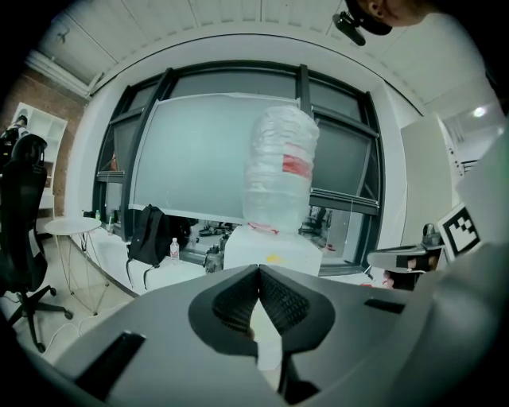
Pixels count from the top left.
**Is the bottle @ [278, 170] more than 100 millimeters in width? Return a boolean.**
true

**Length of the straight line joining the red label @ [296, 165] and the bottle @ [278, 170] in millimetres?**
approx. 61 millimeters

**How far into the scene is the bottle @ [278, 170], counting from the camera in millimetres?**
approx. 343 millimeters

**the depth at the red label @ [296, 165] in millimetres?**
approx. 351 millimeters

